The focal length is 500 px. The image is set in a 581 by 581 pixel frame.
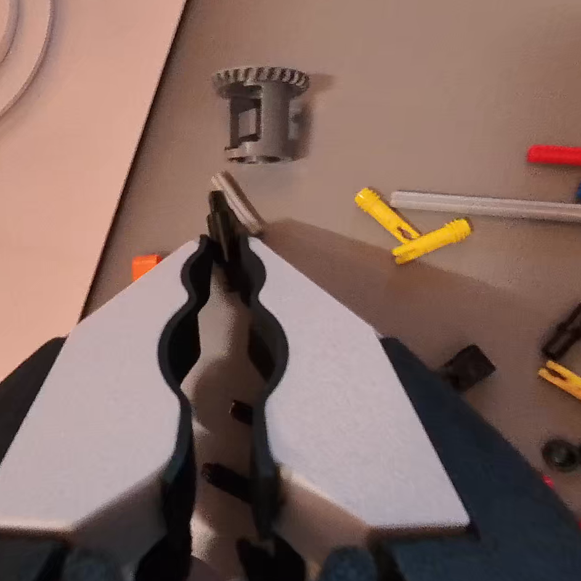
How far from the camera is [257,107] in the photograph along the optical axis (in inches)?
5.50

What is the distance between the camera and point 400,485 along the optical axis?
0.232 feet

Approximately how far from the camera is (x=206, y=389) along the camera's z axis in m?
0.151

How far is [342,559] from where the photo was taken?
6.0cm

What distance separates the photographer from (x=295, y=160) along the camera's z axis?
155mm

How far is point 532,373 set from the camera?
144mm

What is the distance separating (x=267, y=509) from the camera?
7.3cm

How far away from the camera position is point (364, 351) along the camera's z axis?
94 mm

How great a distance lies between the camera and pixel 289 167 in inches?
6.10
